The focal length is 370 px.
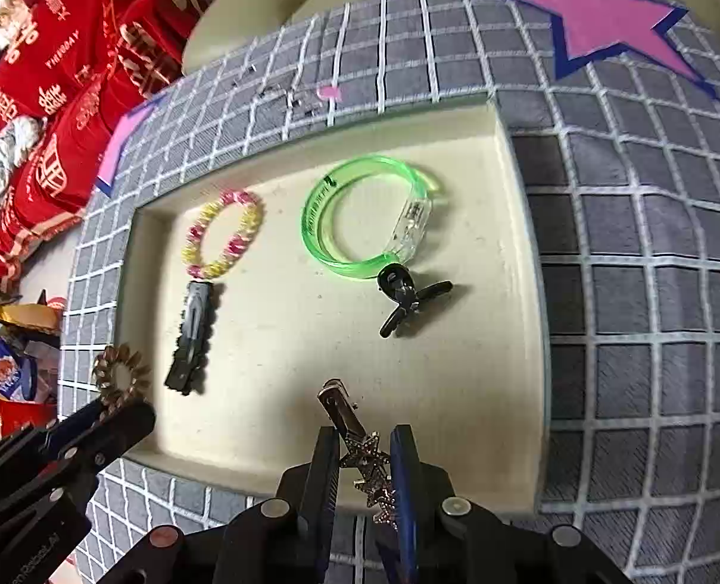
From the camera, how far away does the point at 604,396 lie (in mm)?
147

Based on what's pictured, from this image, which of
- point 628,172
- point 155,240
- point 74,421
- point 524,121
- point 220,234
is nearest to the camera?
point 74,421

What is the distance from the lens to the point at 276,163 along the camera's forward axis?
0.237 meters

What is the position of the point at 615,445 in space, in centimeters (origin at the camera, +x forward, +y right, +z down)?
(13.8, 12.9, 7.1)

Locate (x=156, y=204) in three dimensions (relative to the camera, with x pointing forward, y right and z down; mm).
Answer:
(274, -172, -81)

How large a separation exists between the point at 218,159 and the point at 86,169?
1163mm

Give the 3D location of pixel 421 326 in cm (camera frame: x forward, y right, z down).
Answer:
(19.0, 3.2, 1.8)

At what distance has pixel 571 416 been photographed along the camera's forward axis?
15.2 cm

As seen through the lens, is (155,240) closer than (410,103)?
No

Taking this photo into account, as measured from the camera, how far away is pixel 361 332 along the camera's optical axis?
0.658 ft

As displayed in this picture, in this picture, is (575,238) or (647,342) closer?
(647,342)

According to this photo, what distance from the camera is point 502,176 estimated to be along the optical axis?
19.6cm

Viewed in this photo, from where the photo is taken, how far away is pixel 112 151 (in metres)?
0.415

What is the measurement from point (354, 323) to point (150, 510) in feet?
0.799

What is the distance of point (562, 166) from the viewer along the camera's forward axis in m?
0.185

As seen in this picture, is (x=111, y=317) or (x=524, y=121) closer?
(x=524, y=121)

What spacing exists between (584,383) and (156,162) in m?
0.427

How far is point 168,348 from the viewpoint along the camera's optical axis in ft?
0.842

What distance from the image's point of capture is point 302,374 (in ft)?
0.680

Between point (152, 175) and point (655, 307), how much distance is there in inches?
17.49

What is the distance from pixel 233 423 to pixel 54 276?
2.135 metres

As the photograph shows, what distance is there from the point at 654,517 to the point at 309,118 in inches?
13.75

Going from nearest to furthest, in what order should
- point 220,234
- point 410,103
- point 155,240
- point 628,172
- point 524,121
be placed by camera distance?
point 628,172
point 524,121
point 410,103
point 220,234
point 155,240
